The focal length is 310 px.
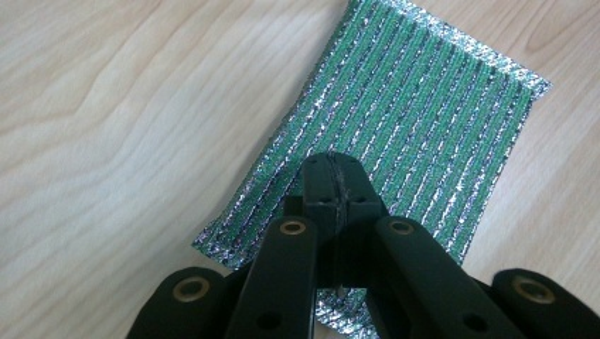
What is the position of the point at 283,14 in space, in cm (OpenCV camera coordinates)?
(-0.7, -7.0, 13.8)

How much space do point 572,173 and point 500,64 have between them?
60 millimetres

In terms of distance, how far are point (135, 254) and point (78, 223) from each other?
0.024 meters

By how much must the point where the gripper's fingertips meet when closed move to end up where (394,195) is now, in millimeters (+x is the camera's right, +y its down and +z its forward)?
(29, 3, 12)

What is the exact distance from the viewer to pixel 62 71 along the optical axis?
0.404 feet

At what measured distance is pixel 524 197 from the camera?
0.135 metres

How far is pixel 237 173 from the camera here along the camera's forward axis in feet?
0.406

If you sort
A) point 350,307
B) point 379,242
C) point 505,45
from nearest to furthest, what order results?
1. point 379,242
2. point 350,307
3. point 505,45

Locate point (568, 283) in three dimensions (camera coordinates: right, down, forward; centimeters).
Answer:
(11.5, 4.9, 13.1)

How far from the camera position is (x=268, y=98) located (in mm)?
130

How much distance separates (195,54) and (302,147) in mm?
62

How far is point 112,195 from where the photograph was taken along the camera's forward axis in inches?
4.61

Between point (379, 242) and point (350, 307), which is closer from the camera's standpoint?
point (379, 242)

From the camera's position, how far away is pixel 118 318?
0.110m

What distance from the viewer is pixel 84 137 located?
12.0 cm

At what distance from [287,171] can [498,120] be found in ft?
0.326

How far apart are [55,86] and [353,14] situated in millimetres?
128

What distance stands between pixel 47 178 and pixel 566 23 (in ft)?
0.803

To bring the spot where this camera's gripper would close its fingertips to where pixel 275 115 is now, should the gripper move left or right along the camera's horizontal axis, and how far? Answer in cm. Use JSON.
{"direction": "left", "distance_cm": 2.0}

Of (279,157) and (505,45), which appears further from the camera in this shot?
(505,45)

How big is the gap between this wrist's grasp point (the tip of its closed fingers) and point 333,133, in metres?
0.025

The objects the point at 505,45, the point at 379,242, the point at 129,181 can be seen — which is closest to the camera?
the point at 379,242

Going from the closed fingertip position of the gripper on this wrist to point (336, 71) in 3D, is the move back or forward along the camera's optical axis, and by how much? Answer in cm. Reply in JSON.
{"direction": "forward", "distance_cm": 1.8}

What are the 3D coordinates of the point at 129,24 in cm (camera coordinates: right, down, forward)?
(-7.2, -6.2, 12.9)

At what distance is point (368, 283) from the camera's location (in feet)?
0.270

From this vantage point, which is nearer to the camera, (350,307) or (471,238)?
(350,307)

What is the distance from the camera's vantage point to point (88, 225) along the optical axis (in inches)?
4.50
